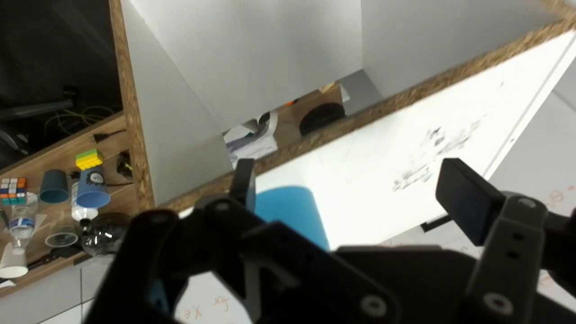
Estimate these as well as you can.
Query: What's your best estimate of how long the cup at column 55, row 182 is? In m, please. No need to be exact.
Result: 0.10 m.
